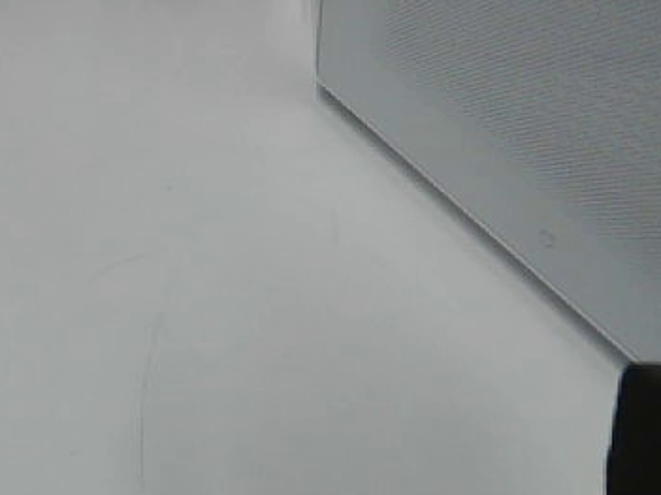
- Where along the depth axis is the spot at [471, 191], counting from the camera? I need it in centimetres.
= 45.5
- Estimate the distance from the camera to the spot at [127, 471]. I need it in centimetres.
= 39.1
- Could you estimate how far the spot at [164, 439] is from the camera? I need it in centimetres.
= 40.2
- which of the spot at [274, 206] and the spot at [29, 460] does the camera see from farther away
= spot at [274, 206]
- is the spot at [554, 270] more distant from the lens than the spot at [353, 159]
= No
